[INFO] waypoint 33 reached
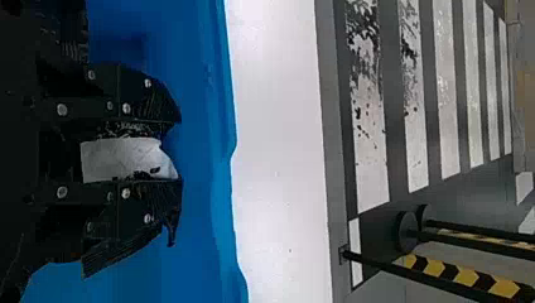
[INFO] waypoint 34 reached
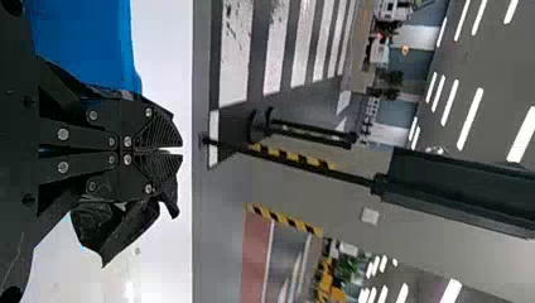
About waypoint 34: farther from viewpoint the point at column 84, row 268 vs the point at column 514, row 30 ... the point at column 514, row 30
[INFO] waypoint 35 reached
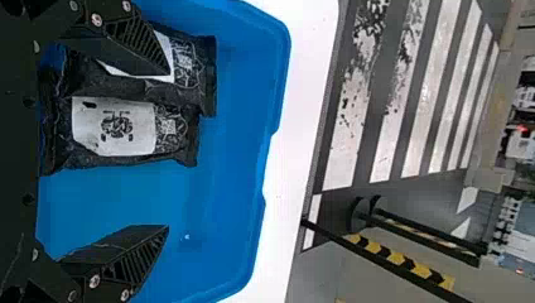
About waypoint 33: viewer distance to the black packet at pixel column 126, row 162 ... 0.2m
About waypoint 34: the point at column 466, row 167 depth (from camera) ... 1.4m
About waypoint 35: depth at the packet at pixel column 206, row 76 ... 0.3m
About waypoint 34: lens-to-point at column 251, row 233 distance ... 3.2m
